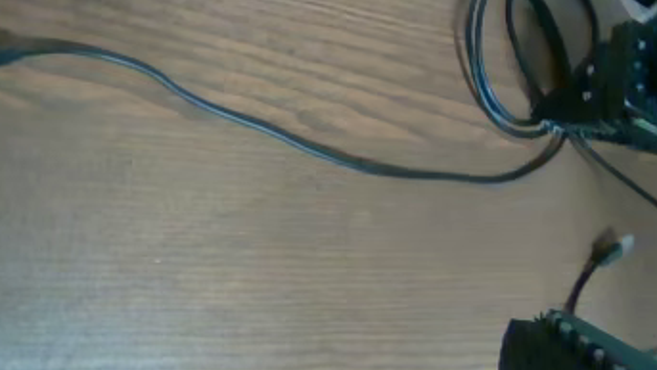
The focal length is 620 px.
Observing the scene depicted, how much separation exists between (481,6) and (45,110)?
1.155 feet

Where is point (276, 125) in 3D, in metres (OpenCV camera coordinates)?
(-0.034, -0.038, 0.399)

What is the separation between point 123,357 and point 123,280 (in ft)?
0.133

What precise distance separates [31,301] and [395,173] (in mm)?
252

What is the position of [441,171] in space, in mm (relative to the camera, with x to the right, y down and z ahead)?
(79, -11, 470)

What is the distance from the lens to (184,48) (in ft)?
1.210

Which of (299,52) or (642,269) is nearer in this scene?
(299,52)

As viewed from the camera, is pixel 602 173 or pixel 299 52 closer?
pixel 299 52

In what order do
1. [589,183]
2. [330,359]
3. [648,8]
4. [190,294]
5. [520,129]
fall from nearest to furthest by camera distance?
[190,294], [330,359], [648,8], [520,129], [589,183]

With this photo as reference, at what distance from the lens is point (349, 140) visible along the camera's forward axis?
429 mm

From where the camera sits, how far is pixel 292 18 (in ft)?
1.359

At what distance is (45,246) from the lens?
314 mm

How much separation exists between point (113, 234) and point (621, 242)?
42.4cm

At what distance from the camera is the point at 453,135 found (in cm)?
48.0

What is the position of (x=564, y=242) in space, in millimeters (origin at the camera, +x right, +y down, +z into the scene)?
(182, 43, 530)

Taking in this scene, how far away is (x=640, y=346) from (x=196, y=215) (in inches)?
15.75

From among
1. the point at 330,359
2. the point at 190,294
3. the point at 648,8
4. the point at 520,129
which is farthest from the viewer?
the point at 520,129

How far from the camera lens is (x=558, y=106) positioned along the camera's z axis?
0.501m

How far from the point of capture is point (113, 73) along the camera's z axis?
34.3 cm

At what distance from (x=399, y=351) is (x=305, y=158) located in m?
0.142

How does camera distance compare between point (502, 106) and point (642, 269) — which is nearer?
point (502, 106)

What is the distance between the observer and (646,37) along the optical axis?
1.443 ft

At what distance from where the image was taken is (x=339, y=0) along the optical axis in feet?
1.436
